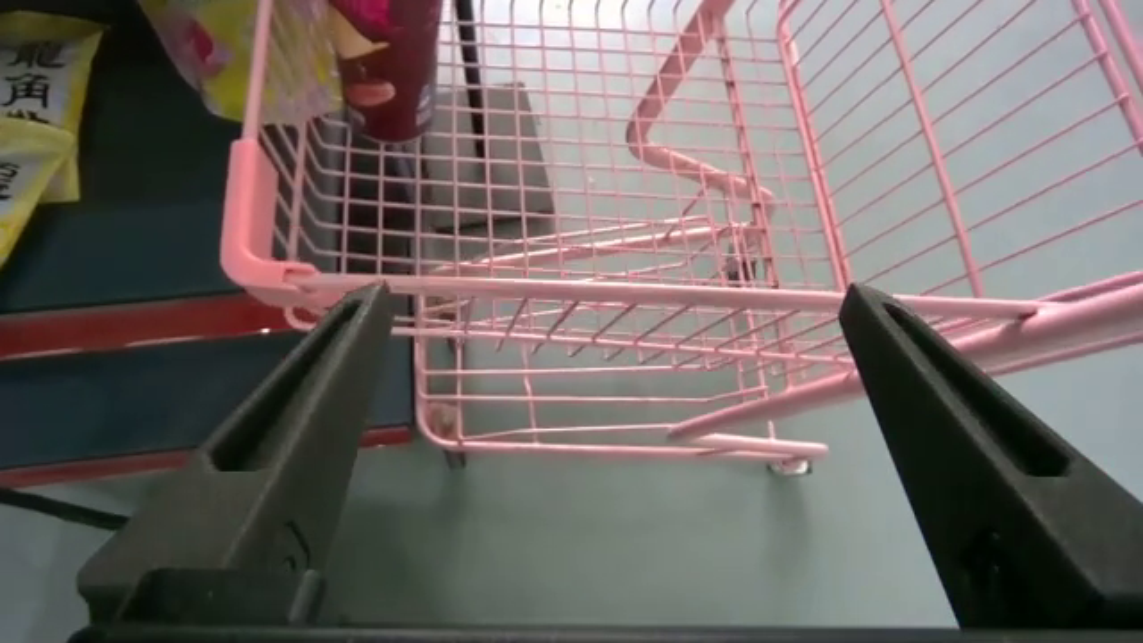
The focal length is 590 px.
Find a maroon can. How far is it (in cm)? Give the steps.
Position in the image: (383, 29)
Opposite edges: (340, 71), (434, 71)
Span in pixels = 434 - 340 = 94 px
Real span ≈ 5.8 cm
Depth = focal length × real span / span in pixels = 590 × 5.8 / 94 = 36.4 cm
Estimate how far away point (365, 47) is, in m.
0.344
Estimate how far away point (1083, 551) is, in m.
0.064
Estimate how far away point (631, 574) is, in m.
0.887
